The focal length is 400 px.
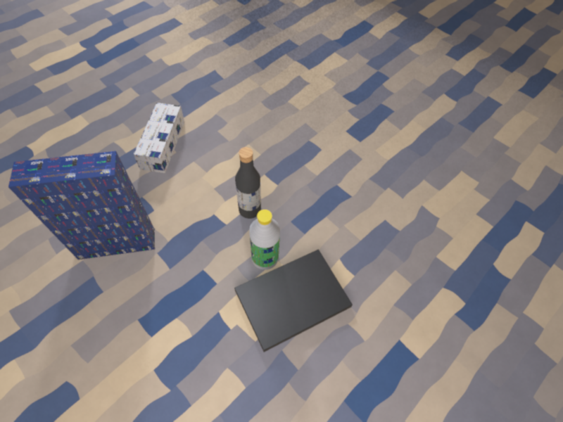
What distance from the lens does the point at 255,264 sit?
0.959 metres

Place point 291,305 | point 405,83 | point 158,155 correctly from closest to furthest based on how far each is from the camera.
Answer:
point 291,305 → point 158,155 → point 405,83

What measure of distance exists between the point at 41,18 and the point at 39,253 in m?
0.989

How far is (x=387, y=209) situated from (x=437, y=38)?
31.63 inches

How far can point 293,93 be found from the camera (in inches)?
50.94

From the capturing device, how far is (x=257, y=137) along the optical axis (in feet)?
3.907

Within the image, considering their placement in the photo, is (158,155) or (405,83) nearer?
(158,155)

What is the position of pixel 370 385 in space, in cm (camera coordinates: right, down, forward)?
(18.7, 36.6, 83.8)

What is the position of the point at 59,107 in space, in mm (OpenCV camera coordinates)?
(-684, -318, 1230)

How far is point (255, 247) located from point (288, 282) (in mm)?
123

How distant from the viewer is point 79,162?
739 millimetres

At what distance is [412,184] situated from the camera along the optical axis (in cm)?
111.6

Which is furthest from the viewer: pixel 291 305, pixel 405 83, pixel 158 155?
pixel 405 83

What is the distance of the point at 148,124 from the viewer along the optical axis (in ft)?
3.656

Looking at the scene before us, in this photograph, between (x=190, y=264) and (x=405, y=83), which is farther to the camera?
(x=405, y=83)

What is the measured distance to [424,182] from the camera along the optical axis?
44.15 inches

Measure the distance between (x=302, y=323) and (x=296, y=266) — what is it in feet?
0.442

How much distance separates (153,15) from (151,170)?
2.413 feet

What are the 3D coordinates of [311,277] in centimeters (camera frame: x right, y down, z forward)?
(7.0, 15.7, 93.9)

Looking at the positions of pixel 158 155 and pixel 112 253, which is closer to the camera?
pixel 112 253

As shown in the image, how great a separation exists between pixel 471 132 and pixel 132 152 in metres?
1.017

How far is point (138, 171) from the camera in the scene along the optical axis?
1.112m

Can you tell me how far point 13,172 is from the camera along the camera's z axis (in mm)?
722
